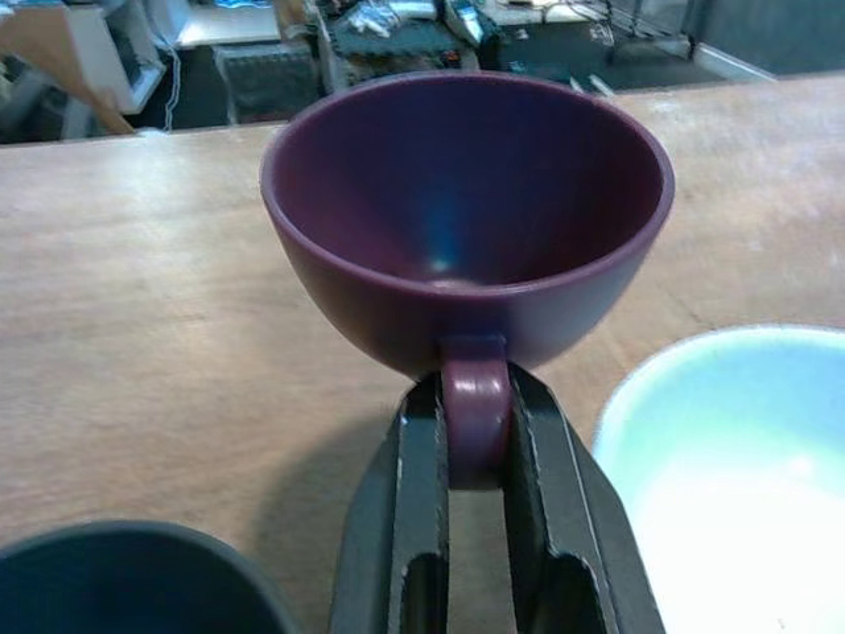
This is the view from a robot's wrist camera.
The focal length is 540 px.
dist the handle located at (477, 382) to the purple cup located at (465, 217): 0.092 m
the handle located at (477, 382) length estimate: 0.026 m
breadth of the handle located at (477, 382): 0.011 m
